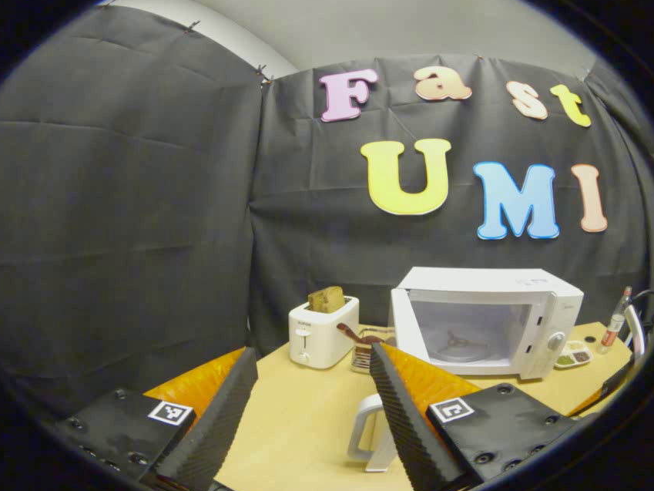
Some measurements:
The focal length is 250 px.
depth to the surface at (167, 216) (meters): 0.67
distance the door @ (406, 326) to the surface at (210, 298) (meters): 0.74
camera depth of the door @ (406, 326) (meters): 0.30
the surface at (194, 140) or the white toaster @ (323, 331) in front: white toaster @ (323, 331)
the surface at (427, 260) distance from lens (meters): 0.85
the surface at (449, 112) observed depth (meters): 0.79
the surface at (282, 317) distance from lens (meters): 1.02
